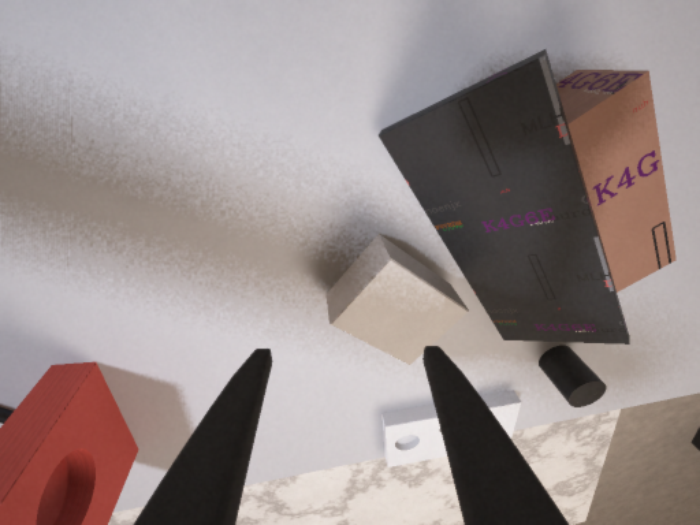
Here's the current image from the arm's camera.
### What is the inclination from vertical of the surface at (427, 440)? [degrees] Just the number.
89

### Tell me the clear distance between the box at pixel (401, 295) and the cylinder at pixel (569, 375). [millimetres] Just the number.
114

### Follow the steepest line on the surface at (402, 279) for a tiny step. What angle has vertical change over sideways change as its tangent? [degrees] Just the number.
0

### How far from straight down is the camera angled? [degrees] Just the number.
31

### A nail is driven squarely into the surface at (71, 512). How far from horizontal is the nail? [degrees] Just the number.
9

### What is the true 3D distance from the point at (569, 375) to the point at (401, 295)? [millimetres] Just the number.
156

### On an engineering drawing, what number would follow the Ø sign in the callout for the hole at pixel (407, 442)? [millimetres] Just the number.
21

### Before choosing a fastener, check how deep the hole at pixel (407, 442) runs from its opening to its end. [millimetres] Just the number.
6

